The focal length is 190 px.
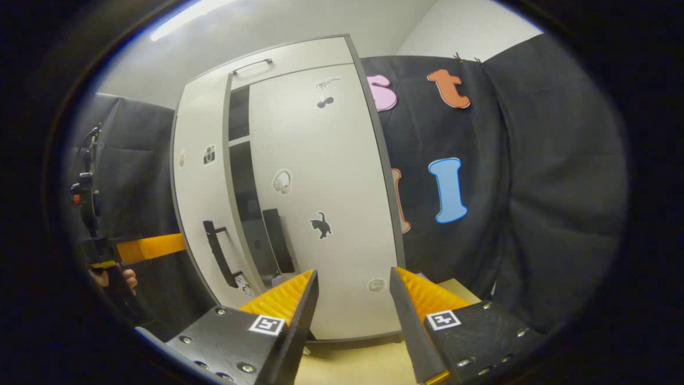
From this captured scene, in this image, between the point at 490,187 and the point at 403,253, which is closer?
the point at 403,253

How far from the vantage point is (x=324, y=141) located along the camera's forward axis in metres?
0.340

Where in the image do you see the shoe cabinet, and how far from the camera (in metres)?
(302, 55), 0.340 metres

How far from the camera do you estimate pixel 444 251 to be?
69.2 cm

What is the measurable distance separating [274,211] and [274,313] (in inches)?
10.53

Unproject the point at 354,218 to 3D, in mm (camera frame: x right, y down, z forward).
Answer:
(23, 55, 342)

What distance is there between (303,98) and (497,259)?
3.666 feet

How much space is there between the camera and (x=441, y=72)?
634mm

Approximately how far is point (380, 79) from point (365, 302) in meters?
0.953

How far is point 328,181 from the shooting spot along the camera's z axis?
0.342 meters

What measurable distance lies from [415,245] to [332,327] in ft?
1.653

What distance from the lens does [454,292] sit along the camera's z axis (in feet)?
1.935

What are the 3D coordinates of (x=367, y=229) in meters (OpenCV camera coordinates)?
(0.048, 0.079, 0.342)

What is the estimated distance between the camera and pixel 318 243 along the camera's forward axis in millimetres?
348

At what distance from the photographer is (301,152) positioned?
34.2 centimetres

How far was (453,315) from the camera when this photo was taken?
5.8cm

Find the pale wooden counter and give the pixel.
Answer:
(354,370)

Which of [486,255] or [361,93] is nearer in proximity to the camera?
[361,93]
